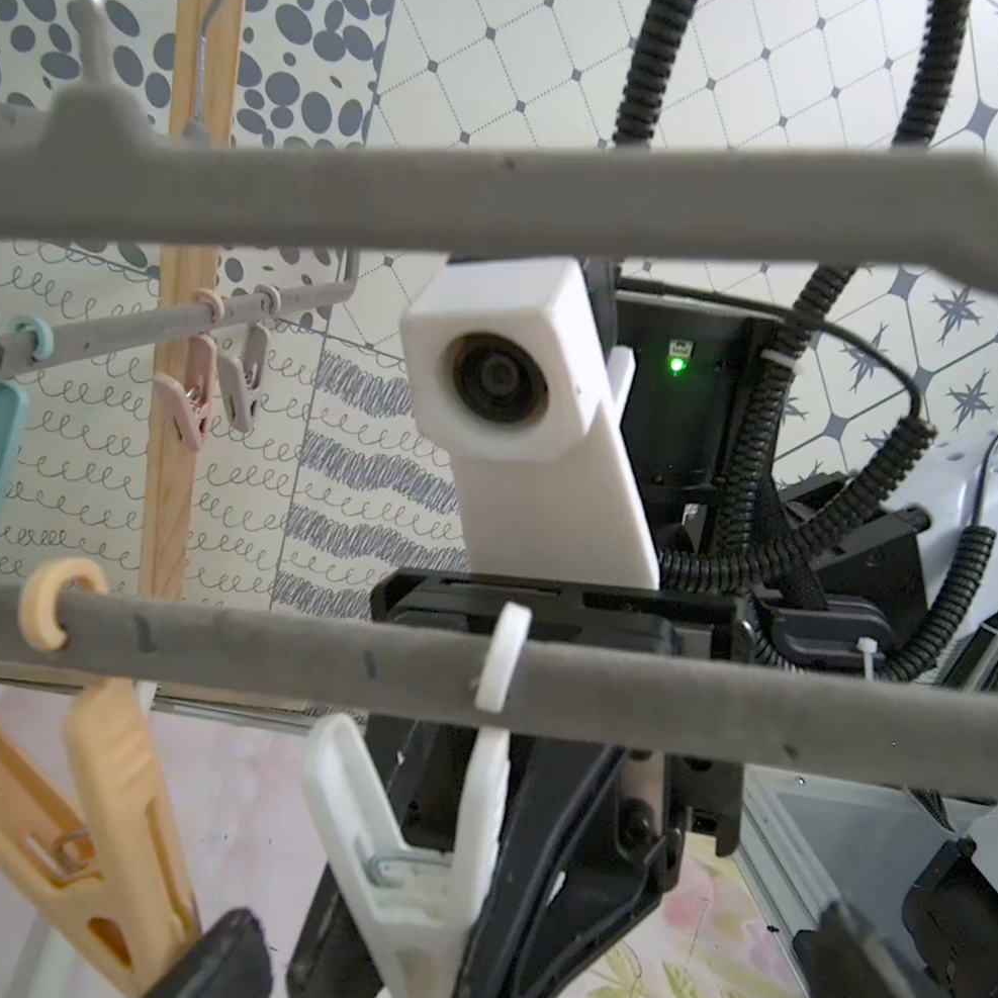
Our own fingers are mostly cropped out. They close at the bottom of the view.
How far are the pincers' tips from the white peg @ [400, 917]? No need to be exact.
0.03 meters.
